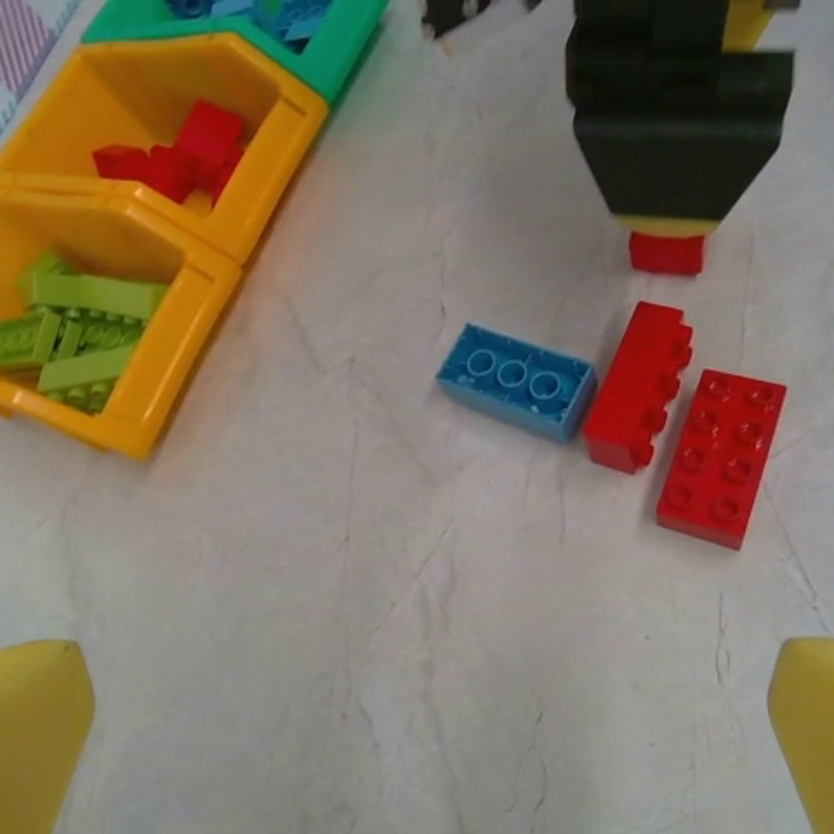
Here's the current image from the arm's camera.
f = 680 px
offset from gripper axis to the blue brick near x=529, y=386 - Right: 0.04 metres; down: 0.04 metres.
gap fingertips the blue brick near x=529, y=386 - 0.21 metres.
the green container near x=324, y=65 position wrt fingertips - Left: 0.06 metres; up: 0.09 metres; forward: 0.40 metres.
